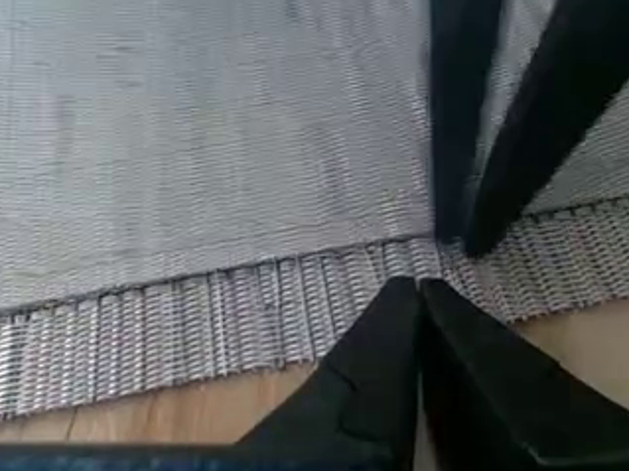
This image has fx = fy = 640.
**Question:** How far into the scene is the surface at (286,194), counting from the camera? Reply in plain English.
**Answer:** The depth of the surface at (286,194) is 0.145 m.

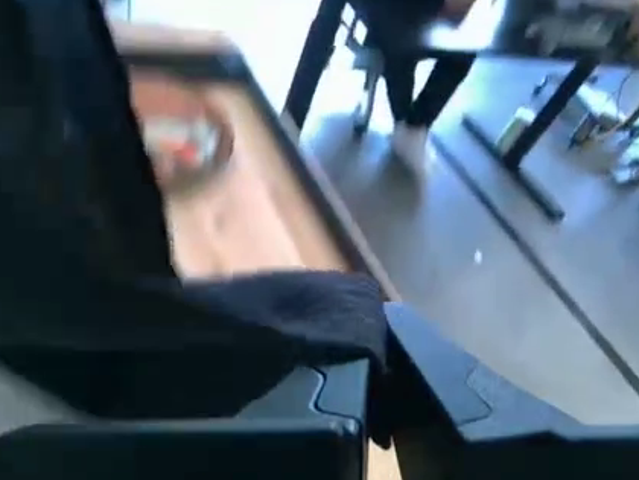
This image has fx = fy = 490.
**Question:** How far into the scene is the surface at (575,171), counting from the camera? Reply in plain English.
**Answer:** The depth of the surface at (575,171) is 2.857 m.

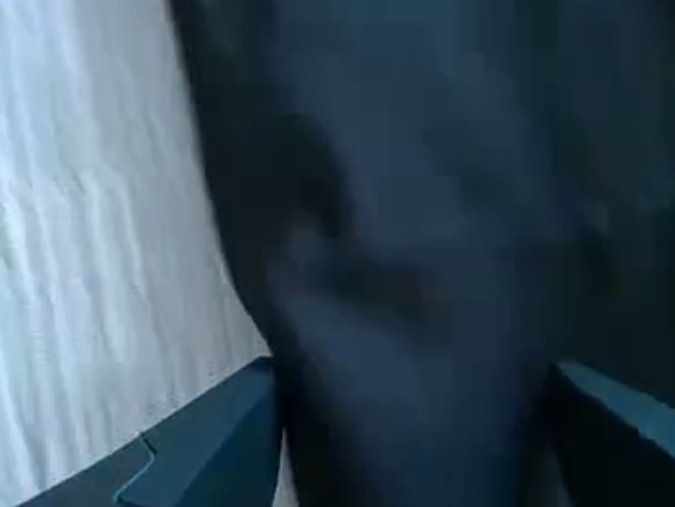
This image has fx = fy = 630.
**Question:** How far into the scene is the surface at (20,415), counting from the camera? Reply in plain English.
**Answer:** The depth of the surface at (20,415) is 0.115 m.

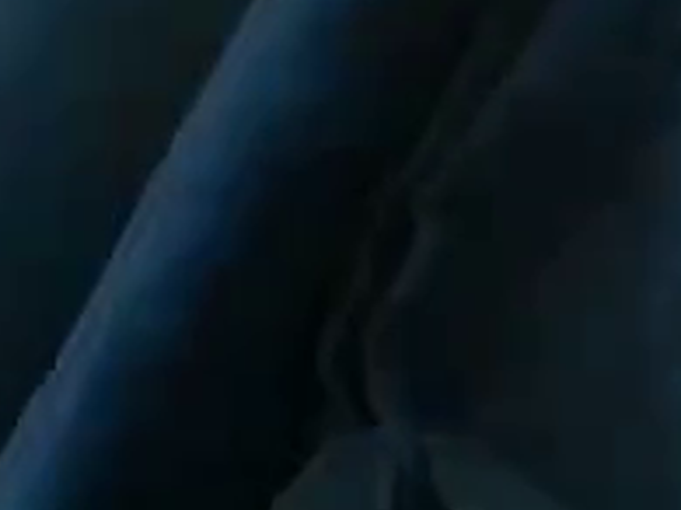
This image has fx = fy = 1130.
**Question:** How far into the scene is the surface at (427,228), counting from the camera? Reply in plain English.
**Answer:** The depth of the surface at (427,228) is 0.121 m.

